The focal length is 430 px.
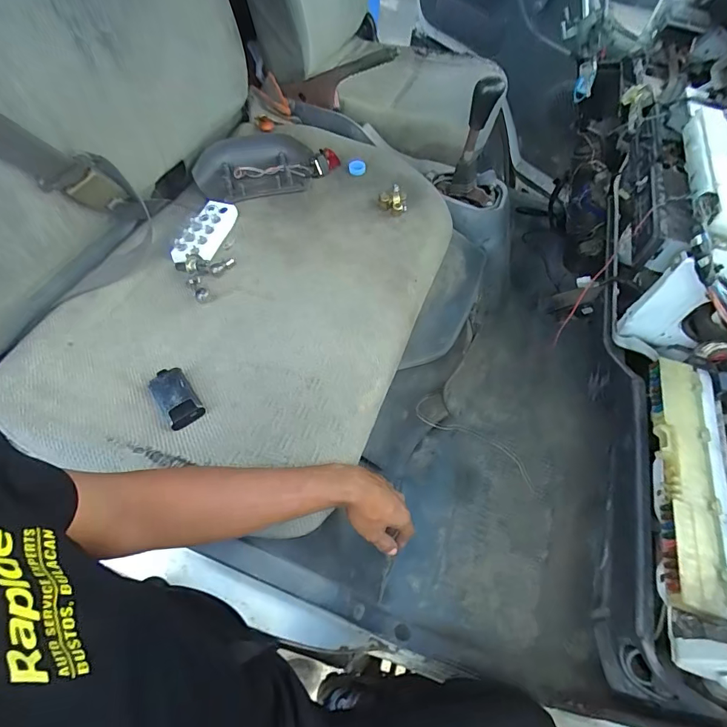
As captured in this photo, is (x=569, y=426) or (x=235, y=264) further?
(x=569, y=426)

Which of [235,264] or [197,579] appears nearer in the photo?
[197,579]

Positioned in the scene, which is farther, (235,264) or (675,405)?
(235,264)

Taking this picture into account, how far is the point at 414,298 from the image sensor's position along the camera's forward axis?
0.723m

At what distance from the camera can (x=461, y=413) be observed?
0.995 meters

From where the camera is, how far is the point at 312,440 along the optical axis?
0.562 metres

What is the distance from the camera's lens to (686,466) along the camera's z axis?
478 millimetres

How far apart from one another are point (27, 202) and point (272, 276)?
33.6 cm

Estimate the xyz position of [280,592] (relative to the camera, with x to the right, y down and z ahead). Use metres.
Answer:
(-0.127, 0.352, 0.654)

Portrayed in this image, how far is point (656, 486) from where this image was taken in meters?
0.507

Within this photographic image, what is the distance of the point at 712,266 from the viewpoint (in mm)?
514

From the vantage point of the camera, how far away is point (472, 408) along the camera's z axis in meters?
1.008

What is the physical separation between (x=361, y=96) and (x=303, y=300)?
0.672m

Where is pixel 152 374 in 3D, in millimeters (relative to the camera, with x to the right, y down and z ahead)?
(-306, 15, 619)

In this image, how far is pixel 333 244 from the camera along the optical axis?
0.757 meters

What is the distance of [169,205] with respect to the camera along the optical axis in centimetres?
80.0

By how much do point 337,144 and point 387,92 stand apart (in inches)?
7.53

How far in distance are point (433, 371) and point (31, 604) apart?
750mm

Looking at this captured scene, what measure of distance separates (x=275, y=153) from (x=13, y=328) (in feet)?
1.787

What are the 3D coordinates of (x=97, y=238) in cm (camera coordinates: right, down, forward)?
(-44.1, -20.7, 70.5)

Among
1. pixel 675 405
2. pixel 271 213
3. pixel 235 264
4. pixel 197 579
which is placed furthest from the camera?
pixel 271 213

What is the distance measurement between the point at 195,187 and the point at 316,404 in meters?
0.549

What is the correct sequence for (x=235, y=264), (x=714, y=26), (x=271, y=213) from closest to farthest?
(x=235, y=264), (x=271, y=213), (x=714, y=26)
